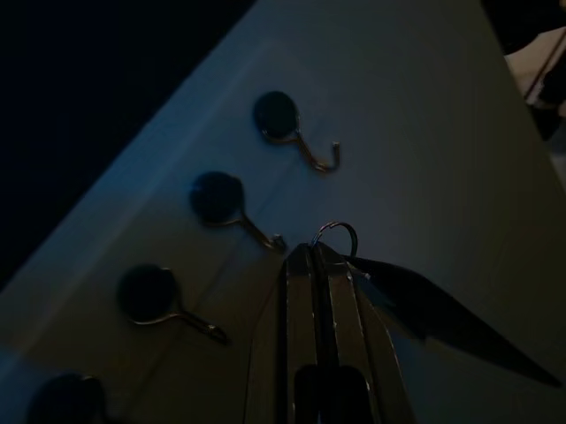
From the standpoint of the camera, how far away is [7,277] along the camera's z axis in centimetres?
11.1

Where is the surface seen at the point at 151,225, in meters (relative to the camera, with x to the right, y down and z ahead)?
(-0.048, 0.005, 0.129)

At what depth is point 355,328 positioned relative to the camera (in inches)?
2.85

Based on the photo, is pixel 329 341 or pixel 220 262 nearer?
pixel 329 341

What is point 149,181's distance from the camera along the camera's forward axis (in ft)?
0.424

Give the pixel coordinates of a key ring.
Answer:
(336, 237)

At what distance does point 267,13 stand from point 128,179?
0.090m

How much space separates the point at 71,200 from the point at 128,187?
0.061 feet

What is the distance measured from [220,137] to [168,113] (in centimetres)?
2.1

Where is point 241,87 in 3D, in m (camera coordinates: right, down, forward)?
(-0.017, -0.051, 0.144)

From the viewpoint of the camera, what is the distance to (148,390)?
13.0 cm

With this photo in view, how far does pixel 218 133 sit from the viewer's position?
14.0 cm

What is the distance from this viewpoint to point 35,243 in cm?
11.4

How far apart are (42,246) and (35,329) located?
2.7 centimetres

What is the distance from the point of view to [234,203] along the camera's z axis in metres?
0.143

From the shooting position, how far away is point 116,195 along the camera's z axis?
12.4 cm
